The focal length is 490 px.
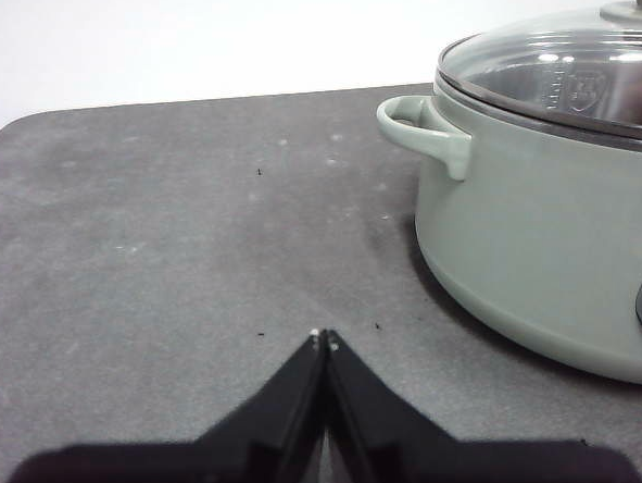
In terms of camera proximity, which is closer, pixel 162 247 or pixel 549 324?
pixel 549 324

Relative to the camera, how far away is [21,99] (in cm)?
70.4

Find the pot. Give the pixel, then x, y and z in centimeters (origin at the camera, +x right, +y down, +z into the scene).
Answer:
(544, 236), at (10.1, -0.2, 22.3)

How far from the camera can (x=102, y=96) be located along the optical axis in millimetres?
716

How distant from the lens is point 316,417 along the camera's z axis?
0.110 m

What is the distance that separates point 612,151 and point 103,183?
45.5 centimetres

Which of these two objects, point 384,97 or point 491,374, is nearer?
point 491,374

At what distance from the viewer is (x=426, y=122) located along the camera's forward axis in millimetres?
285

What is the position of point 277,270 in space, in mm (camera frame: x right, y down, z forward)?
(-32, 21, 362)

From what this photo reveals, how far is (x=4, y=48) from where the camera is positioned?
66.9cm

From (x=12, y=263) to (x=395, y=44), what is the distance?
0.582m

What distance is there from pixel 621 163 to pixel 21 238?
16.96 inches

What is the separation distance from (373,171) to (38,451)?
0.365m

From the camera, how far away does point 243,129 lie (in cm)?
61.6

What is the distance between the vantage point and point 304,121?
0.634 metres

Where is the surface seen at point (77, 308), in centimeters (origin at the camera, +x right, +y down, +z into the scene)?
(-16.4, 4.5, 33.6)

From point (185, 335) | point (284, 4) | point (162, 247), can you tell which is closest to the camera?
point (185, 335)

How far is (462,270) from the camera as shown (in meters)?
0.276
